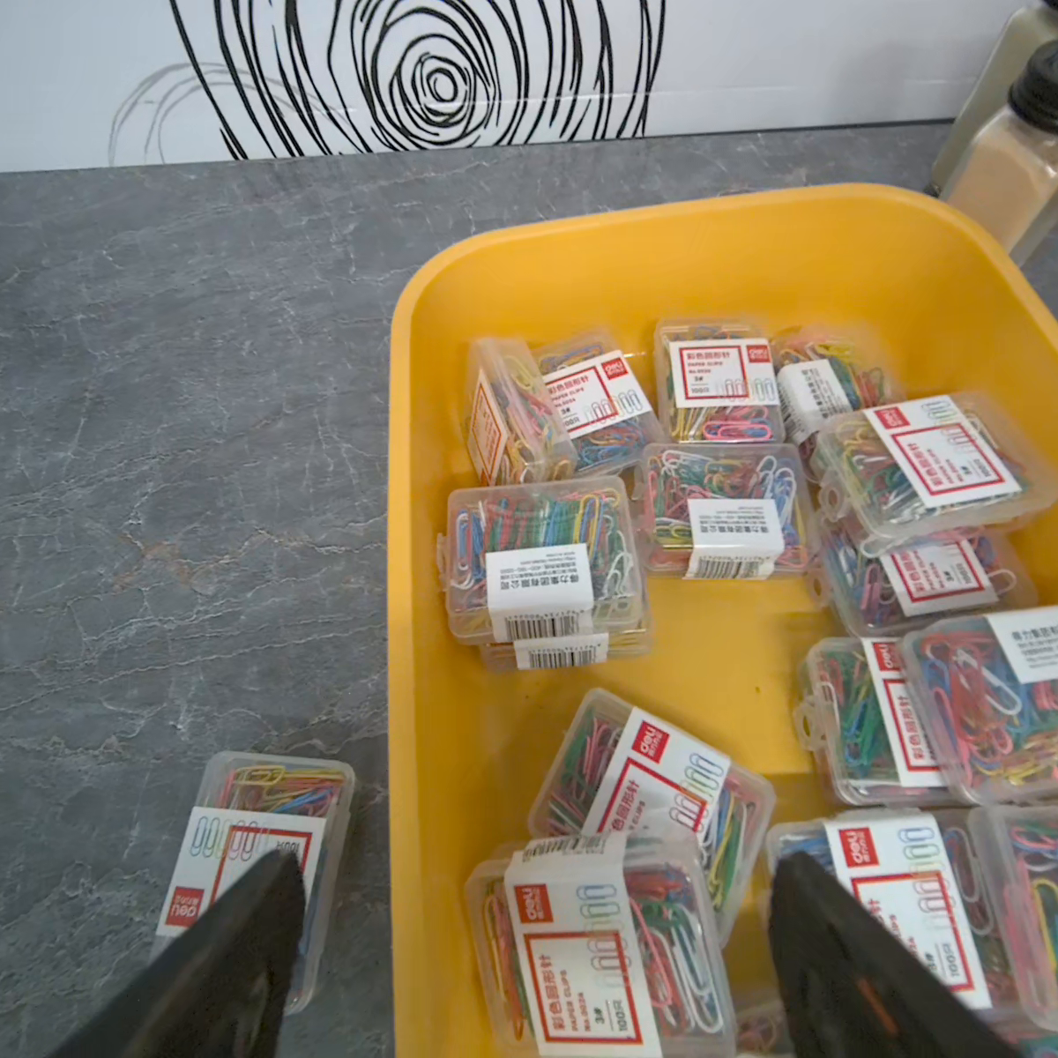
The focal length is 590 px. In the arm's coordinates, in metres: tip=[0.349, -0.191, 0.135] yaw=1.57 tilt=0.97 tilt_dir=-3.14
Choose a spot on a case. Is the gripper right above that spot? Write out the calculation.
Case: at (599, 942)
Going straight down, the gripper lands at: (542, 875)
Gap right in the image ≈ 0.015 m
Gap up in the image ≈ -0.016 m
Image right, in the arm's axes = (cos(yaw), sin(yaw)) = (cos(1.57), sin(1.57)) = (0.001, 1.000)
Image up, in the arm's axes = (-sin(yaw), cos(yaw)) = (-1.000, 0.001)
Move = gap right × image right + gap up × image up = 0.015 × (0.001, 1.000) + (-0.016) × (-1.000, 0.001) = (0.016, 0.015) m
New position = tip + move = (0.349, -0.191) + (0.016, 0.015) = (0.365, -0.176) m
Length of the move = √(0.016² + 0.015²) = 0.022 m
Lined up (within 0.02 m)? 0.022 ≥ 0.02, so no
